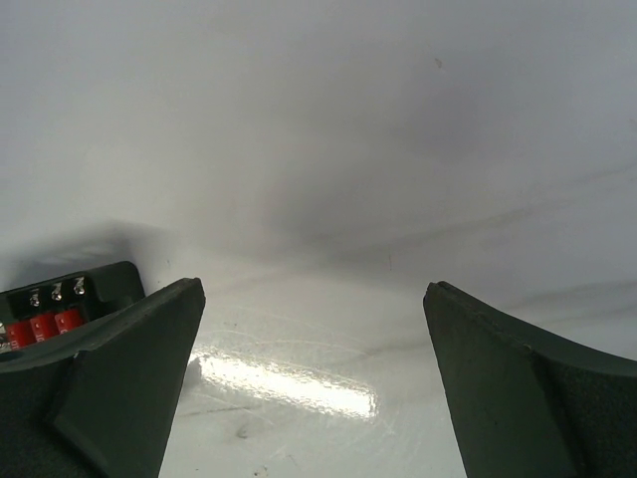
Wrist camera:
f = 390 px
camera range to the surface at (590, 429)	0.061 metres
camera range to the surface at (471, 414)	0.107 metres
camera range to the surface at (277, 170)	0.188 metres
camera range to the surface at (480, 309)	0.110 metres
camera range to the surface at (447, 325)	0.127 metres
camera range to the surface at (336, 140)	0.184 metres
